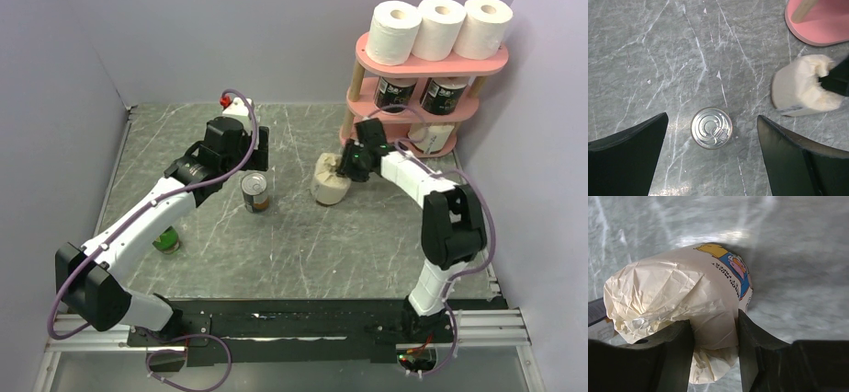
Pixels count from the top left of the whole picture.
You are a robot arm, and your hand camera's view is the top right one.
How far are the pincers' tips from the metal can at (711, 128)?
The gap is 13.7 centimeters.
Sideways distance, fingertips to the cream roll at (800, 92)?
Close to 15.9 centimeters to the right.
